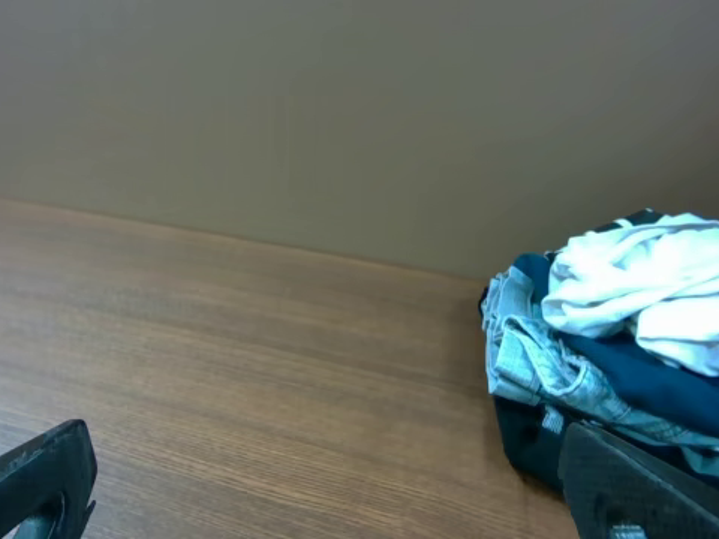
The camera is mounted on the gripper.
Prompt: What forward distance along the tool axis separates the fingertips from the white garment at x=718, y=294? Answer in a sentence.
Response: The forward distance from the fingertips along the approach axis to the white garment at x=718, y=294 is 22.4 centimetres.

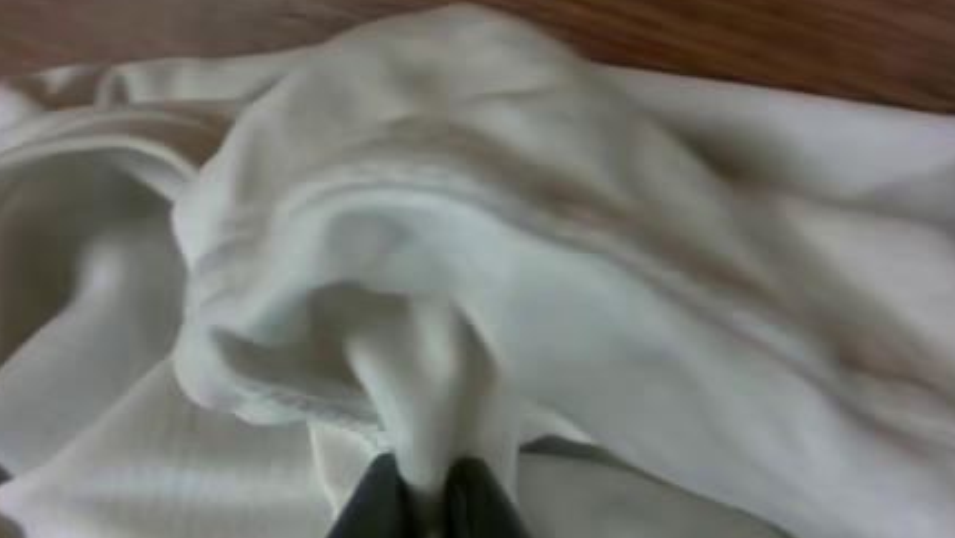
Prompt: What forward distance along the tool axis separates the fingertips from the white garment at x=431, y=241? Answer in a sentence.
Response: The forward distance from the fingertips along the approach axis to the white garment at x=431, y=241 is 2.0 centimetres.

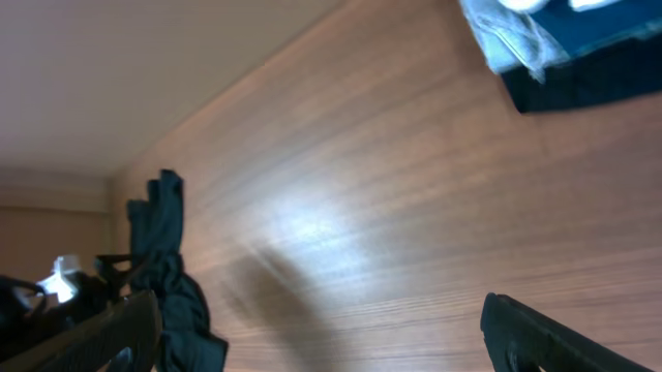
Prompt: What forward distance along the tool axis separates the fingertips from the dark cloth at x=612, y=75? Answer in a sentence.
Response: The forward distance from the fingertips along the approach axis to the dark cloth at x=612, y=75 is 31.1 centimetres.

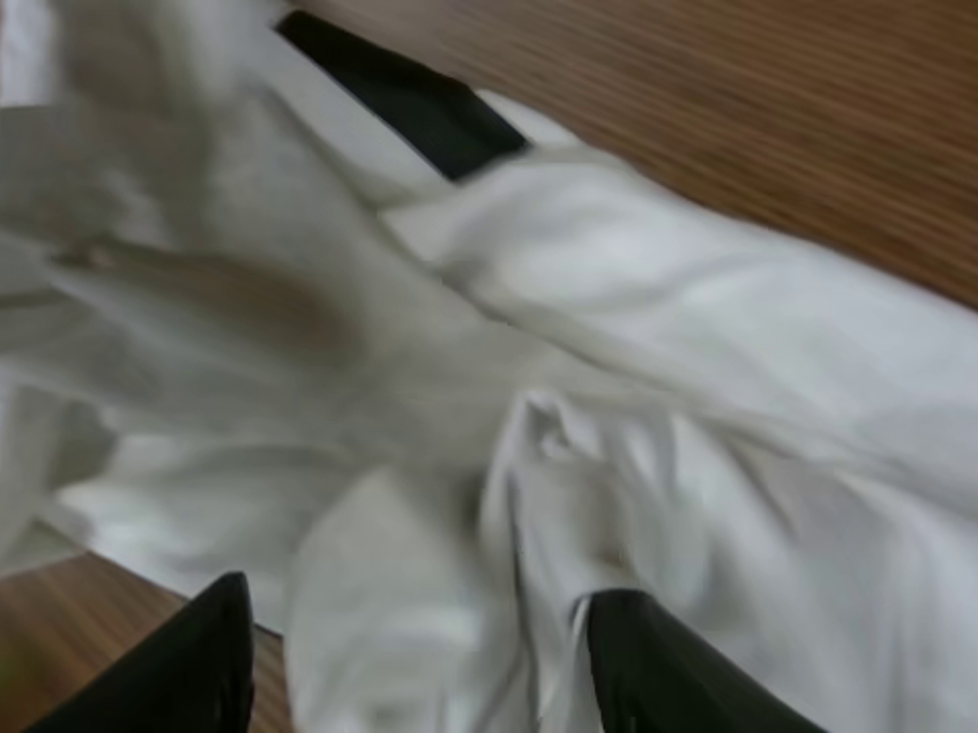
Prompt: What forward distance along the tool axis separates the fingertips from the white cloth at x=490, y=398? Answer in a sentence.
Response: The forward distance from the fingertips along the approach axis to the white cloth at x=490, y=398 is 8.7 centimetres.

